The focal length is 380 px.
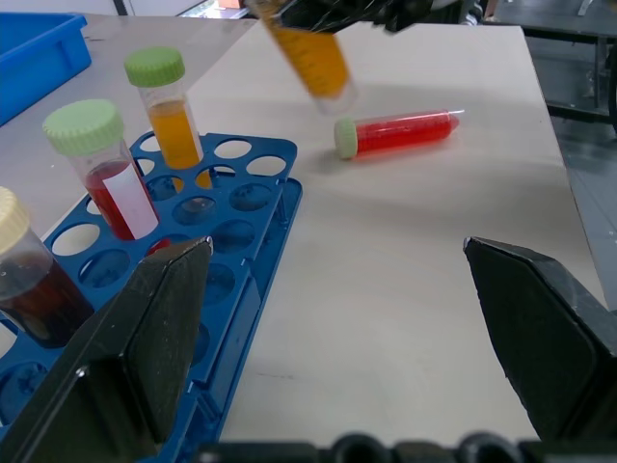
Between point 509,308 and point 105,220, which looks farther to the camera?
point 105,220

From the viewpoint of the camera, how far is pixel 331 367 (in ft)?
0.679

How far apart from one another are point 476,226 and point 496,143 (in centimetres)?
11.9

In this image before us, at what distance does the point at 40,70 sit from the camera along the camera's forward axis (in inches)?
17.69

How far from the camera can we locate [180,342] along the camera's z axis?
78mm

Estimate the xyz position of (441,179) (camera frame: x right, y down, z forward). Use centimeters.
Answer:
(10.9, -4.4, 31.3)

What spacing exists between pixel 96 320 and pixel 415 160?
1.016 feet

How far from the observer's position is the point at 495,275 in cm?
8.7

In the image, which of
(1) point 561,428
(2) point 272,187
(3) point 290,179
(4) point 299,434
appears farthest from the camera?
(3) point 290,179

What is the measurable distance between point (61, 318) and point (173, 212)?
0.088m

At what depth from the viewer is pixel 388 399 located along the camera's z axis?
0.193m

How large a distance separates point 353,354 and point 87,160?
6.66 inches

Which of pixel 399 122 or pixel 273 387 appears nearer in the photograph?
pixel 273 387

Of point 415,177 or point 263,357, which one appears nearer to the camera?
point 263,357

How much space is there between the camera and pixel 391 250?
0.263 m

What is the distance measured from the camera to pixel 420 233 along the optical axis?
27.2 cm

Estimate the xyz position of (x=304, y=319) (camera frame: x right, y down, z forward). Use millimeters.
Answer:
(-2, 52, 229)

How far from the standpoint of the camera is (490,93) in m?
0.415

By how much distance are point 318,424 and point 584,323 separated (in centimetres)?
15.3

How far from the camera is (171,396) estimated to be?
0.072m

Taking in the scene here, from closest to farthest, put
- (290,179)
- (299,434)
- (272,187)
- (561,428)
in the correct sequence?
(561,428) → (299,434) → (272,187) → (290,179)

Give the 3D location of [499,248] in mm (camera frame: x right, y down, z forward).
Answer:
(43, 3, 86)
